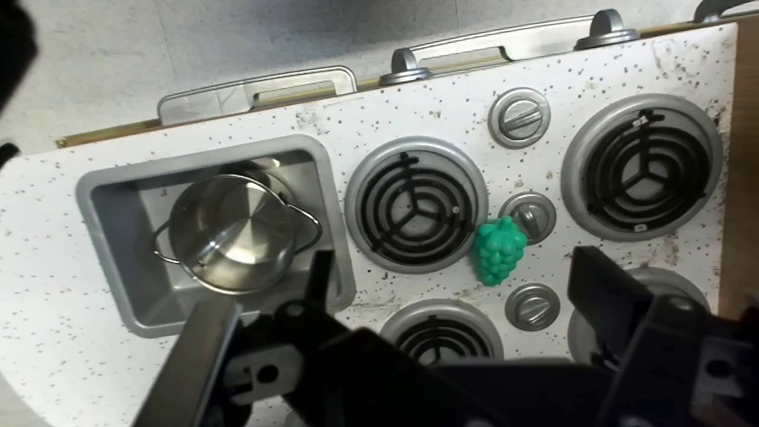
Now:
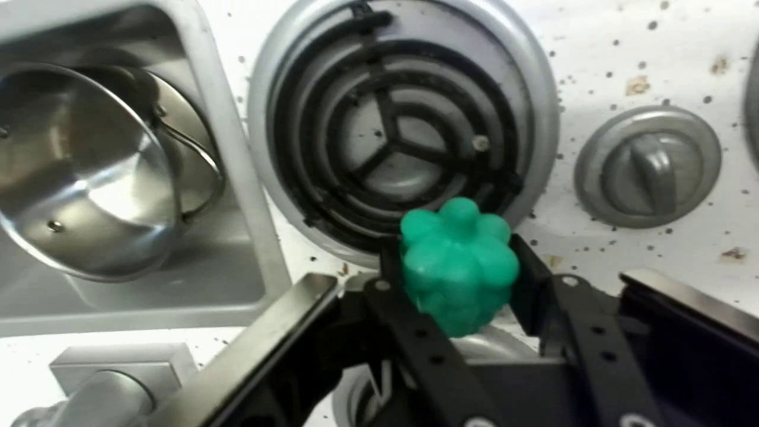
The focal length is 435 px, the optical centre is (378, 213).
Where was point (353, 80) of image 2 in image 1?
[399, 183]
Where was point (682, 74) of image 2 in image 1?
[535, 179]
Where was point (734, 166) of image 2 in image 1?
[562, 216]
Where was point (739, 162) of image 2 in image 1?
[563, 214]
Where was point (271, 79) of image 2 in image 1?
[360, 183]
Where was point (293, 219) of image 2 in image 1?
[363, 249]
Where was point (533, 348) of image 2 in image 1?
[485, 311]
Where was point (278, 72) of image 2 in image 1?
[362, 179]
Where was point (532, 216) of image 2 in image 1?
hidden
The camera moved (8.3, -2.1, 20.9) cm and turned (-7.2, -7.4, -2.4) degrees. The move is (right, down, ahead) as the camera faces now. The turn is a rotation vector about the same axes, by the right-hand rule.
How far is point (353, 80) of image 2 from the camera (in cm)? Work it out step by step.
In image 1: (399, 183)
Lens distortion: small
With the camera's turn undone = (399, 183) rotated by (7.2, 7.4, 2.4) degrees = (459, 129)
Parallax in x = 459 − 353 = 106 px
Pixels from centre = 459 − 378 = 81 px
Depth = (focal length × move right − pixels from centre × move ahead) / parallax = (435 × 8.3 − 81 × 20.9) / 106 = (3610.5 − 1692.9) / 106 = 1917.6 / 106 = 18.1 cm
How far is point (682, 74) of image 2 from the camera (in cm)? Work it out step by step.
In image 1: (535, 179)
Lens distortion: small
With the camera's turn undone = (535, 179) rotated by (7.2, 7.4, 2.4) degrees = (608, 128)
Parallax in x = 608 − 682 = -74 px
Pixels from centre = 608 − 378 = 230 px
Depth = (focal length × move right − pixels from centre × move ahead) / parallax = (435 × 8.3 − 230 × 20.9) / (-74) = (3610.5 − 4807) / (-74) = -1196.5 / (-74) = 16.2 cm
